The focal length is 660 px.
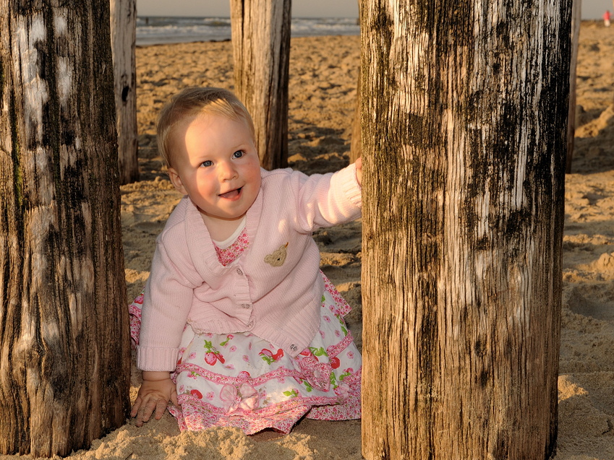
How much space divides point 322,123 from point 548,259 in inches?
248

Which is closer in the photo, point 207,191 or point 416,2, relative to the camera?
point 416,2

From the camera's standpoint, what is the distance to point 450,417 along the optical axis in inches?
69.0

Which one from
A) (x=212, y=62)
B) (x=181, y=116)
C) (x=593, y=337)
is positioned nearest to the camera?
(x=181, y=116)

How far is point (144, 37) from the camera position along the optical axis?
2252 cm

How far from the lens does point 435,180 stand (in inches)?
63.7

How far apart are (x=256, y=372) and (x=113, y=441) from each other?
1.86 ft

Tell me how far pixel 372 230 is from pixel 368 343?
1.10 ft

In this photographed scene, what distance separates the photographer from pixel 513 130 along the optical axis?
5.14 ft

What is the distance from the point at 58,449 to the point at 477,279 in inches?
52.4

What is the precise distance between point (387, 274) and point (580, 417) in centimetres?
96

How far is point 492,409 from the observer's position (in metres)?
1.74

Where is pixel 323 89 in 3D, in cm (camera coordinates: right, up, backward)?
(25, 213, -1002)

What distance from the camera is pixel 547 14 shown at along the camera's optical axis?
1.52 meters

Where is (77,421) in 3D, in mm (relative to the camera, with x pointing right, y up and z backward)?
(-695, -581, -2008)

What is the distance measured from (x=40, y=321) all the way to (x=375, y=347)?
3.11 ft

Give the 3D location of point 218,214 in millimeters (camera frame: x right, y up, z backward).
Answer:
(-325, 55, -2418)

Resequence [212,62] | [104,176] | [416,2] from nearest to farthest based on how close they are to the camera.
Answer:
[416,2], [104,176], [212,62]

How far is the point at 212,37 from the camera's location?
22.9 metres

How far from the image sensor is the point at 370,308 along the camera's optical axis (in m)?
1.84

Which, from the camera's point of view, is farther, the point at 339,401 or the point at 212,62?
the point at 212,62

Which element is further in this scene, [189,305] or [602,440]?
[189,305]

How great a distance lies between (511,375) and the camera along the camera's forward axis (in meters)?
1.73
